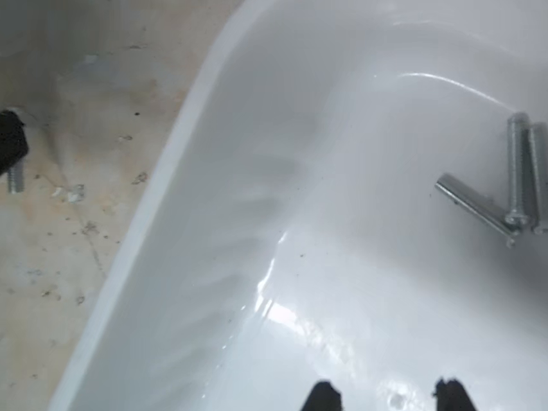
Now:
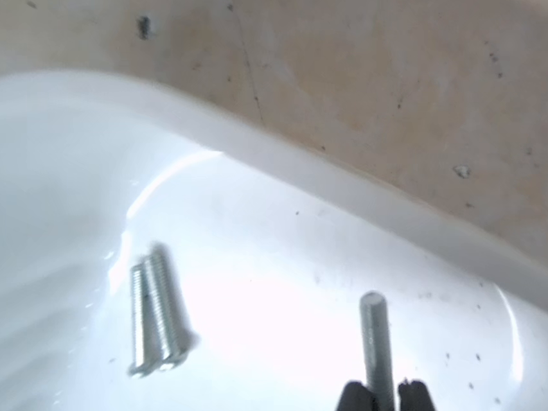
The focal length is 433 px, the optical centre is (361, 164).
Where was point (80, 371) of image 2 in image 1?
[274, 259]
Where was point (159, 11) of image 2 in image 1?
out of view
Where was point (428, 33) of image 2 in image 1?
out of view
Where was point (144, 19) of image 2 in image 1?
out of view
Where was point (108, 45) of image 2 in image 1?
out of view
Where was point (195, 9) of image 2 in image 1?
out of view
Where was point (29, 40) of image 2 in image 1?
out of view
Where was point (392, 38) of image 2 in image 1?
out of view
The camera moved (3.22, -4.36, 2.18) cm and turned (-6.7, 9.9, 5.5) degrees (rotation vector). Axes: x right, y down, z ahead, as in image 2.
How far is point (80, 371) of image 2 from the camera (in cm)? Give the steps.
Same point in image 1: (274, 259)
Lens distortion: small, but non-square pixels can throw off triangulation
Depth by eye ≈ 14.1 cm
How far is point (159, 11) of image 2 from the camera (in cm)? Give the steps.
Same point in image 1: out of view, so can't triangulate
Depth by eye ≈ 12.7 cm
